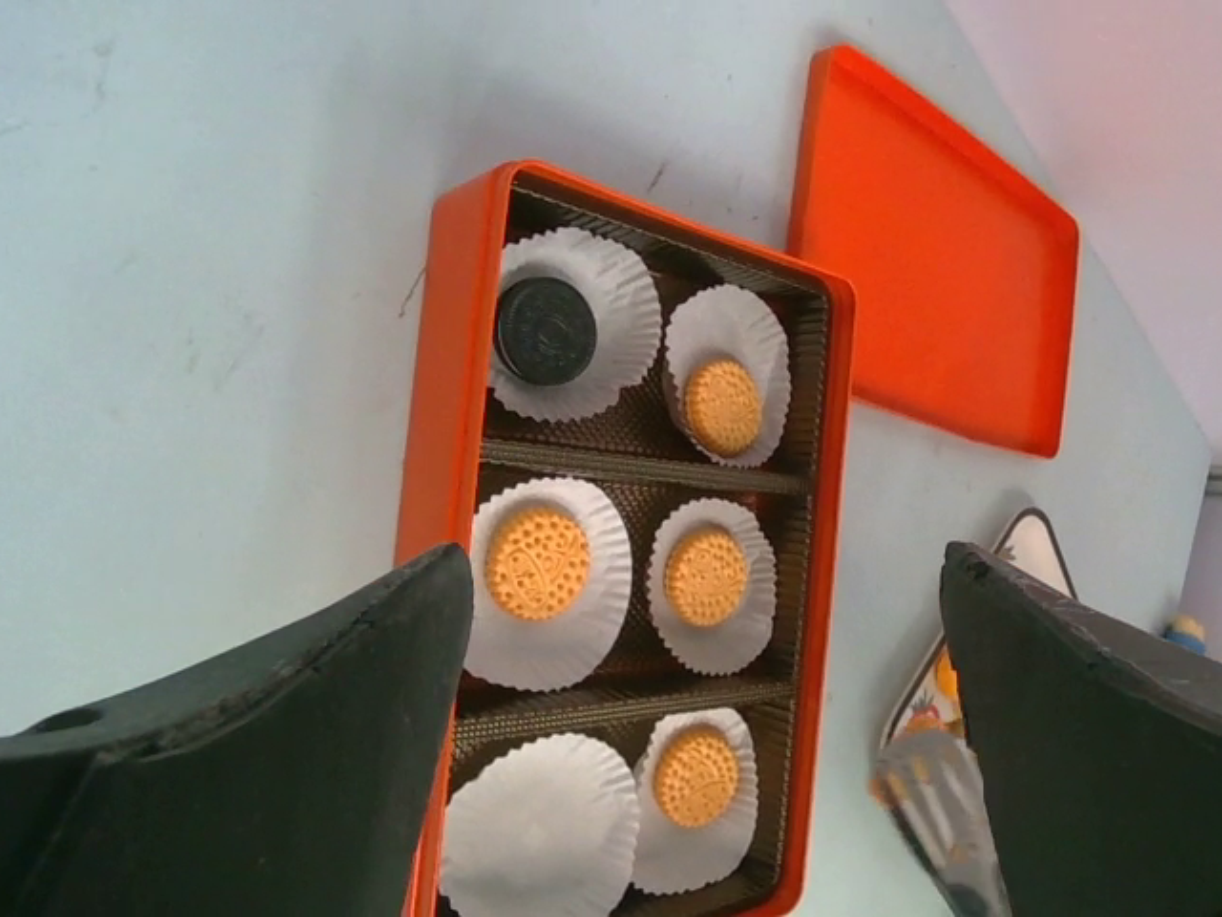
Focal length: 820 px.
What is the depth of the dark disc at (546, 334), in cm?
34.6
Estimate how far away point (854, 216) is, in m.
0.502
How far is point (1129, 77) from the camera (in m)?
0.557
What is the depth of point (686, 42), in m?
0.414
